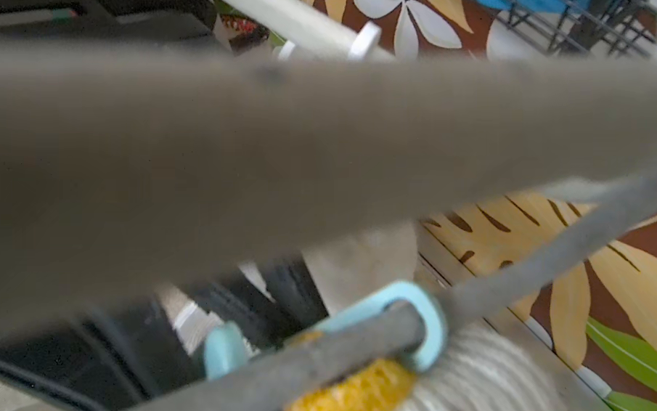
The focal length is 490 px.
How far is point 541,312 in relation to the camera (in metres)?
0.41

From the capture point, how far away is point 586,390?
1.350ft

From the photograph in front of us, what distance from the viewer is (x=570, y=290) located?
14.83 inches

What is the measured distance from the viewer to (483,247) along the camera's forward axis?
0.42 meters

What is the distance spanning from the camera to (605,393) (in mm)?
409

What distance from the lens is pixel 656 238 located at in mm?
310

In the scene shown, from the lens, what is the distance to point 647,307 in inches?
13.40

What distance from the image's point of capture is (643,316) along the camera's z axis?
0.35m

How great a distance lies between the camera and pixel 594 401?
0.41m
